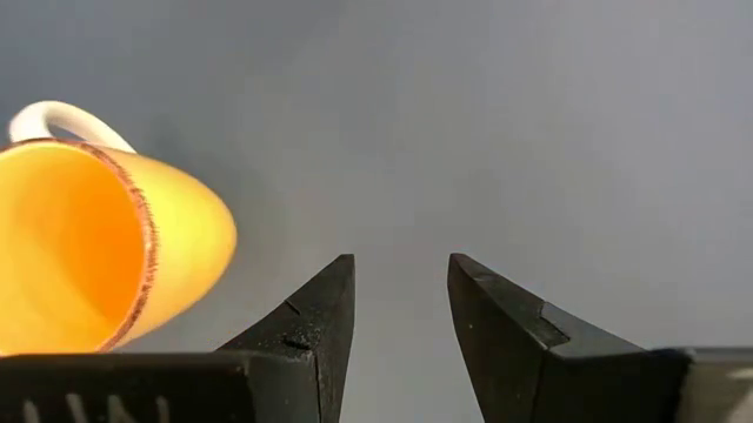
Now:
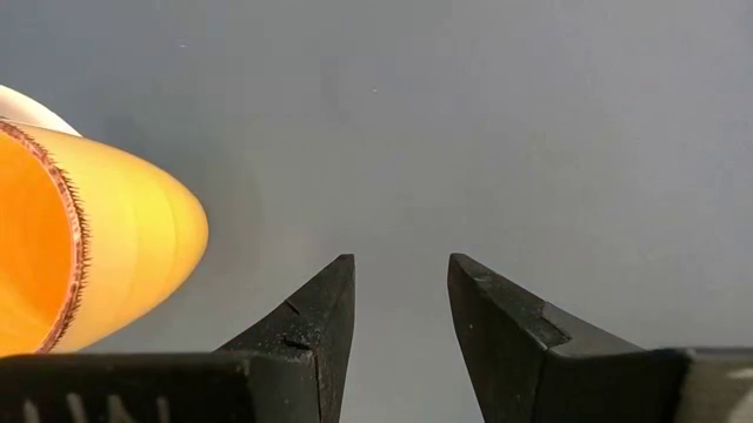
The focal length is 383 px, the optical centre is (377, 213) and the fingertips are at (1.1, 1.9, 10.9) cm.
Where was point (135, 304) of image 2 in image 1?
[181, 302]
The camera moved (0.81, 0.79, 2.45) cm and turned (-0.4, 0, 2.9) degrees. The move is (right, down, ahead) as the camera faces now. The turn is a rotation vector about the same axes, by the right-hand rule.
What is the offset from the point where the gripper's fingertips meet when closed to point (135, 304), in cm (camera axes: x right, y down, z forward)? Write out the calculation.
Match in image 1: (181, 302)
Lens distortion: small
With the camera's turn undone = (181, 302) rotated by (0.4, 0, -2.9) degrees = (186, 309)
Shift in x = 186 - 135 = 51 px
Pixels from centre = 186 - 377 = -191 px
Depth = (focal length · move right - pixels from centre · move ahead) / shift = (383 · 0.81 - (-191) · 2.45) / 51 = (310.23 - (-467.95)) / 51 = 778.18 / 51 = 15.3 cm
Right of the camera = (x - centre x) · depth / focal length = (135 - 377) · 15.3 / 383 = -9.7 cm
Down from the camera = (y - centre y) · depth / focal length = (304 - 213) · 15.3 / 383 = 3.6 cm
Offset = (right, down, depth) - fingertips = (-9.7, 3.6, 15.3) - (1.1, 1.9, 10.9) = (-10.8, 1.7, 4.4) cm
Between the fingers? no
